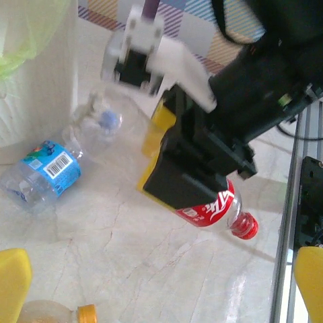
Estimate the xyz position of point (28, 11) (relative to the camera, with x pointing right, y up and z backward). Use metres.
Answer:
(-0.120, 0.135, -0.235)

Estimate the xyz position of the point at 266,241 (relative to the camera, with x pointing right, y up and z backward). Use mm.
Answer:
(164, -126, -411)

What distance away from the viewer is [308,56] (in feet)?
0.495

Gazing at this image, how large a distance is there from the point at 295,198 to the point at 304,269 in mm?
427

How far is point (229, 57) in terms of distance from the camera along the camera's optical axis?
0.669 metres

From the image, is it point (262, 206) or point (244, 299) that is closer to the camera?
point (244, 299)

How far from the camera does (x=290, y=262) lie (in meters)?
0.399

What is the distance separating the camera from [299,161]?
525mm

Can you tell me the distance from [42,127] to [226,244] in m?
0.317

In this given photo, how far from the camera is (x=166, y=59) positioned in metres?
0.164

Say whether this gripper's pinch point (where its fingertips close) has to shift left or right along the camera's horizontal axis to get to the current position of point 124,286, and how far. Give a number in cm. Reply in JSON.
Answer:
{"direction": "left", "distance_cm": 4.8}

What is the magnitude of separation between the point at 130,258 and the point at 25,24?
0.295m

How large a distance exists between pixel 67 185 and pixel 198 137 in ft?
0.820

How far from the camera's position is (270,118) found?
17.8cm

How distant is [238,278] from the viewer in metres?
0.370

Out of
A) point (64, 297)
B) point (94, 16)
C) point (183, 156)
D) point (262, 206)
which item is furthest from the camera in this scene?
point (94, 16)

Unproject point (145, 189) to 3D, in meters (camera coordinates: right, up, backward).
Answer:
(-0.013, -0.022, -0.207)

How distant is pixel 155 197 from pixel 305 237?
0.328m

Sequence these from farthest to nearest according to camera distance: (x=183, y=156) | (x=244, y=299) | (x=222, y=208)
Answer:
(x=244, y=299), (x=222, y=208), (x=183, y=156)

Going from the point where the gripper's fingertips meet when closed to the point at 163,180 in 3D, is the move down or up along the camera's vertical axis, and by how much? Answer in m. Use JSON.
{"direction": "up", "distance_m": 0.022}

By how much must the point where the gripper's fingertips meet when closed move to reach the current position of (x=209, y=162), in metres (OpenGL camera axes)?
(0.033, 0.035, -0.090)

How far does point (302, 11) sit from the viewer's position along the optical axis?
0.404ft

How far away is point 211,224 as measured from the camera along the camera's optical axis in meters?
0.251

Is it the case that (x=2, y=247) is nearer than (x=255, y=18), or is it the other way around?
(x=255, y=18)

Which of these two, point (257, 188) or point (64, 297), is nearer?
point (64, 297)

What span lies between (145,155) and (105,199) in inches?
6.81

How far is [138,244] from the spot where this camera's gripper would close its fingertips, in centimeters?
29.0
